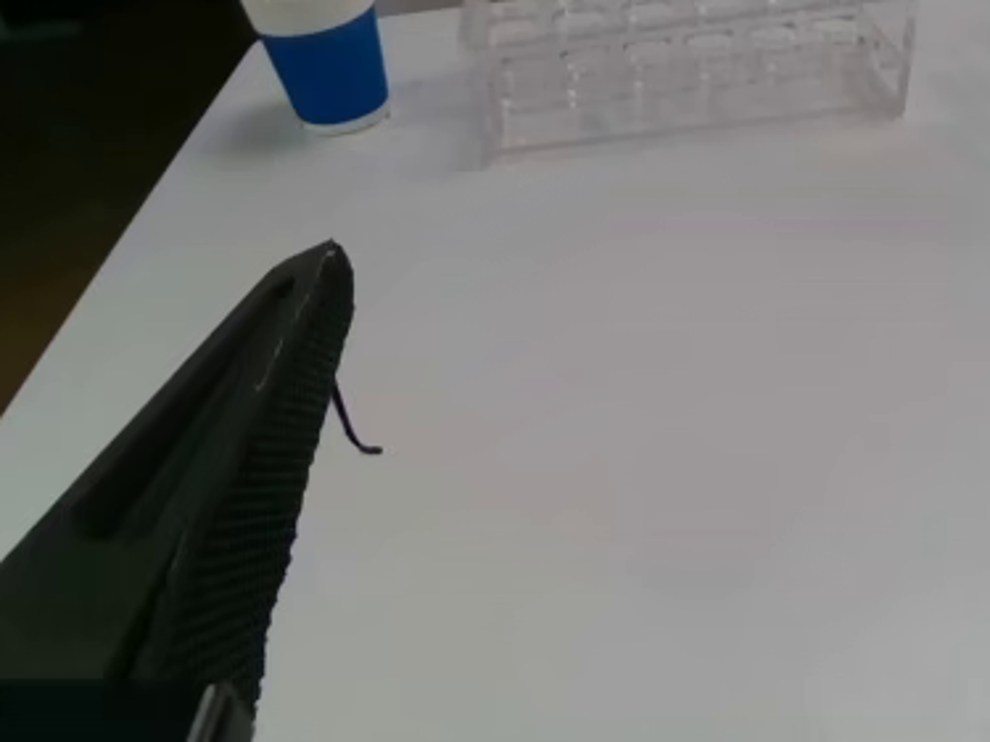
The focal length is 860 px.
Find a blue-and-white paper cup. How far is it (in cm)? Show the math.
Location: (312, 22)
Opposite edges: (270, 56), (379, 39)
Apparent size = √((379 - 270)² + (56 - 39)²) = 110 px
Real size ≈ 6.3 cm
Distance = focal length · real size / apparent size = 860 · 6.3 / 110 = 49.3 cm
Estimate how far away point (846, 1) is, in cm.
44.5
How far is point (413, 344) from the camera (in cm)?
37.2
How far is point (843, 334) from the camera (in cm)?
34.8
